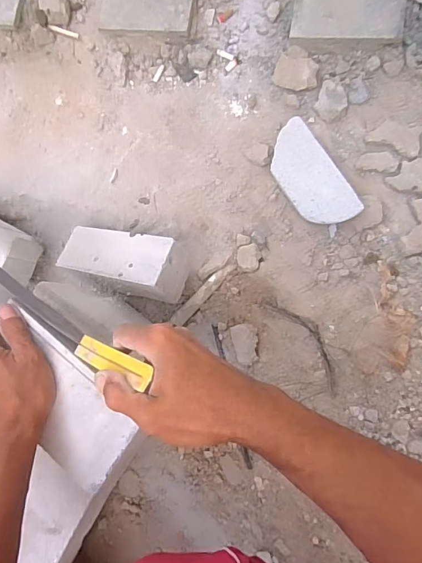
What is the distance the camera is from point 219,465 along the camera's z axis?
597 mm

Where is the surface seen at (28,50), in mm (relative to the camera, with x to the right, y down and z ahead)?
(-319, -404, 709)

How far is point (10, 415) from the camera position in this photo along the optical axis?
380 mm

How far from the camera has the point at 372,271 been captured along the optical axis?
0.563 metres

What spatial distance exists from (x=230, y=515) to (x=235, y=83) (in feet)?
2.039

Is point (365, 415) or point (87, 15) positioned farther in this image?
point (87, 15)

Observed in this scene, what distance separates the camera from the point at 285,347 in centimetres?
59.0

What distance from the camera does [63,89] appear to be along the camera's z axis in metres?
0.692

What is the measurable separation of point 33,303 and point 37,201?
27.6 cm

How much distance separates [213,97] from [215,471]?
0.549 metres

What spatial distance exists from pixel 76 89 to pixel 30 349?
0.482 metres

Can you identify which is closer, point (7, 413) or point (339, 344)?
point (7, 413)

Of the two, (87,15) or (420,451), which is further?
(87,15)

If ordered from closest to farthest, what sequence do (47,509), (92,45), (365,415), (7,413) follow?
1. (7,413)
2. (47,509)
3. (365,415)
4. (92,45)

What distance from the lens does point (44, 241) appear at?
71.3 cm

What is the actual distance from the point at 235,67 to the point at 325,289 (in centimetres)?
36.2

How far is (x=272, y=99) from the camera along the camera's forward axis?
24.23 inches

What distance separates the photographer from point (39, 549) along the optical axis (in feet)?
1.615

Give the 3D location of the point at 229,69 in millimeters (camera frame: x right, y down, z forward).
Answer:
(28, -325, 633)

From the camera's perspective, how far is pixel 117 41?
2.128 feet

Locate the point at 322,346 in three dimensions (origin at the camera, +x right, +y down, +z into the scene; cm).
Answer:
(14.9, 8.7, 57.2)

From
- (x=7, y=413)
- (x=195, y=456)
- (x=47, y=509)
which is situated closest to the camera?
(x=7, y=413)

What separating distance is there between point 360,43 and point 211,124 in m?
0.232
